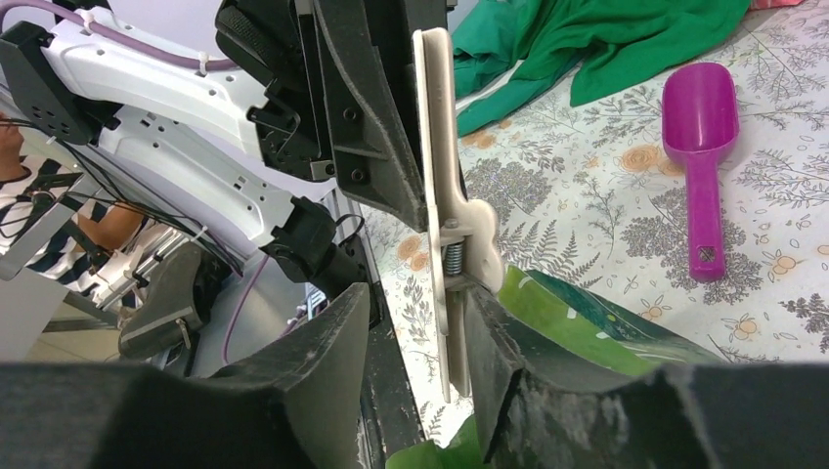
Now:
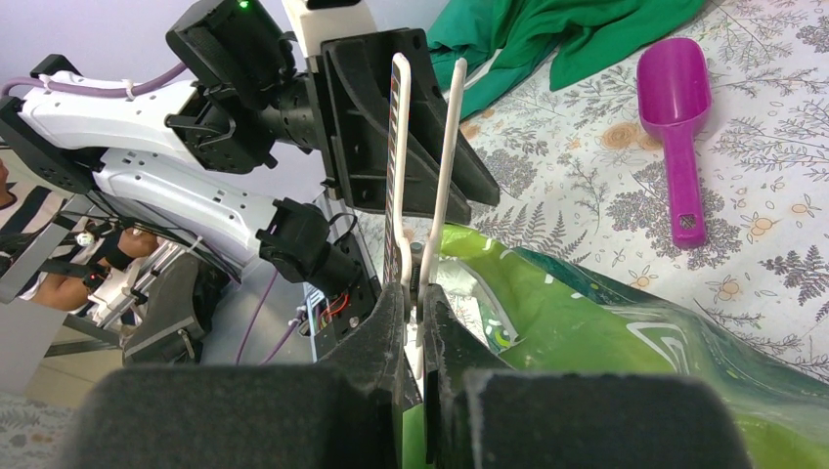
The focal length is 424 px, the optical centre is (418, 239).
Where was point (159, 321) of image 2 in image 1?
[158, 309]
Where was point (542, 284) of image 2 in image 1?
[564, 319]
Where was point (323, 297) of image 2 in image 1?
[324, 298]
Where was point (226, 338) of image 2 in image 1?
[223, 331]
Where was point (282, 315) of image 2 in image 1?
[281, 312]
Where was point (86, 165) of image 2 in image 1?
moved
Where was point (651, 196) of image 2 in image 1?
[669, 224]
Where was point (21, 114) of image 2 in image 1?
moved
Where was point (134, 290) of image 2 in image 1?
[136, 274]
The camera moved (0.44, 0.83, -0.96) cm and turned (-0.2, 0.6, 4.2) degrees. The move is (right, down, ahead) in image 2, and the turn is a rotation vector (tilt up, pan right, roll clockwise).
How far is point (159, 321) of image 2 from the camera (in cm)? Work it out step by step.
Match in image 1: (158, 309)
Lens distortion: small
With the camera's turn undone = (158, 309) rotated by (0.2, -0.6, -4.2) degrees = (158, 327)
Disparity in y = 327 − 321 = 6 px, too small to triangulate
Estimated depth ≈ 80.8 cm
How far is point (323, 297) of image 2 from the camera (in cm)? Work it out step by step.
Match in image 1: (324, 298)
Lens distortion: small
With the camera's turn undone = (324, 298) rotated by (0.2, -0.6, -4.2) degrees = (324, 304)
Disparity in y = 304 − 297 = 7 px, too small to triangulate
Estimated depth ≈ 63.4 cm
